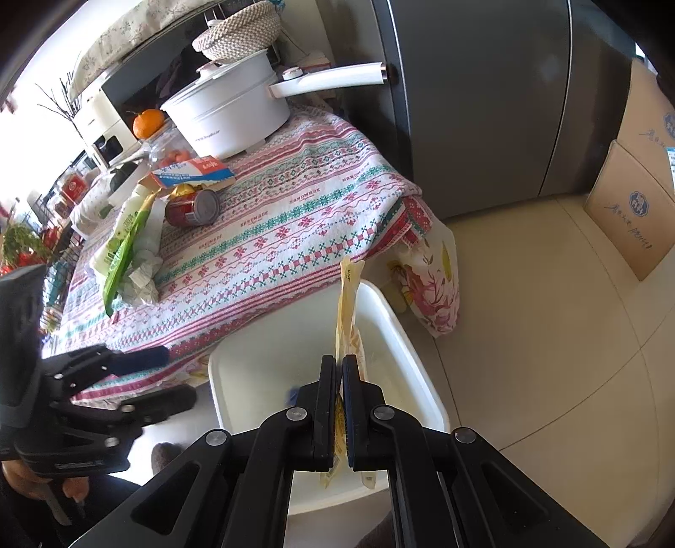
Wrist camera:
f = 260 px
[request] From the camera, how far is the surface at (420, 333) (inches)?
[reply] 19.5 inches
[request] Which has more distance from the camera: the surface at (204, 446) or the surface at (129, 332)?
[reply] The surface at (129, 332)
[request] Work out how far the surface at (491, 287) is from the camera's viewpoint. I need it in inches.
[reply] 19.9 inches
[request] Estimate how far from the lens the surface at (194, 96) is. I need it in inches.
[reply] 10.9 inches
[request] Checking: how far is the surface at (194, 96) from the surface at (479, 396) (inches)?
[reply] 28.9 inches
